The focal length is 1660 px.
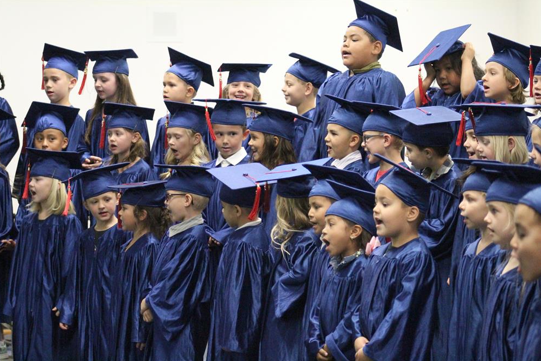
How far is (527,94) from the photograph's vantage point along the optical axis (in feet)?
32.0

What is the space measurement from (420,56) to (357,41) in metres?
0.51

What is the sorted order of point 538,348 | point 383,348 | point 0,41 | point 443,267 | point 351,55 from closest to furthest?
point 538,348 → point 383,348 → point 443,267 → point 351,55 → point 0,41

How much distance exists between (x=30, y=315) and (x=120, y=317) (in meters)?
1.20

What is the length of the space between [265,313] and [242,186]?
0.70 meters

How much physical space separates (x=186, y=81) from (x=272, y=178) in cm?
344

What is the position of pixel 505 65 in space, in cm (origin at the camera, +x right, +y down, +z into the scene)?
(128, -63, 899)

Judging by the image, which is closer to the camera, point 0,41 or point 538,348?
point 538,348

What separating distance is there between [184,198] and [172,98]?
8.03ft

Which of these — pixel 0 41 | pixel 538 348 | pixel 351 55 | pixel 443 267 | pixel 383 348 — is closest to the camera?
pixel 538 348

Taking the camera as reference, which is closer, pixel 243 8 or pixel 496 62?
pixel 496 62

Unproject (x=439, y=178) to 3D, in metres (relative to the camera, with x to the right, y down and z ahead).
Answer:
(0.85, -0.01, 8.28)

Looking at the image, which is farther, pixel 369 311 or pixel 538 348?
pixel 369 311

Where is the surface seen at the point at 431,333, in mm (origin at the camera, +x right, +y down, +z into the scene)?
(695, 661, 7157)

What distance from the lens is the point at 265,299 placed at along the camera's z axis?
908 centimetres

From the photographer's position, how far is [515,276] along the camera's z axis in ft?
20.5

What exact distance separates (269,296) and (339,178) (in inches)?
39.6

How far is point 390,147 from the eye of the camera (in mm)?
8767

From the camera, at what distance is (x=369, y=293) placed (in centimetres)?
738

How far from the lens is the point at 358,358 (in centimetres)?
719

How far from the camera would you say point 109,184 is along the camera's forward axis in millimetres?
10898

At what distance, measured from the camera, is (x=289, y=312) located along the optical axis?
867cm

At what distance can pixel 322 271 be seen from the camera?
822cm
